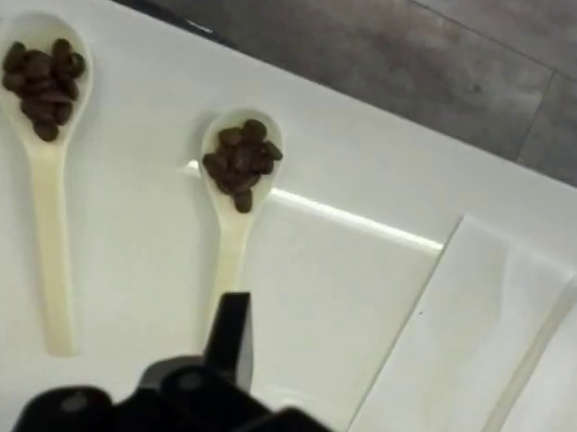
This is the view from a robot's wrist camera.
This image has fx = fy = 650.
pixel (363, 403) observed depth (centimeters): 34
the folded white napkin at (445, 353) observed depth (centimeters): 35
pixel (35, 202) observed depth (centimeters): 27
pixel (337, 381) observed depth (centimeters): 33
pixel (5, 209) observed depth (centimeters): 27
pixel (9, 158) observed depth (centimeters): 27
